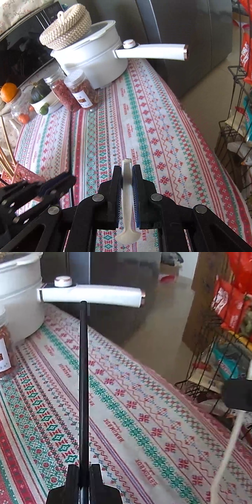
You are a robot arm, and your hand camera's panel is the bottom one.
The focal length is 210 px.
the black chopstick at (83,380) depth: 0.149 m
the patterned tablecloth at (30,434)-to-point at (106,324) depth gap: 0.476 m
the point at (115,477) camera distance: 0.216 m
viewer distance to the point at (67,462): 0.221 m
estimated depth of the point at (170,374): 0.931 m
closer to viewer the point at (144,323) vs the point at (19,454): the point at (19,454)
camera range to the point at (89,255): 0.466 m
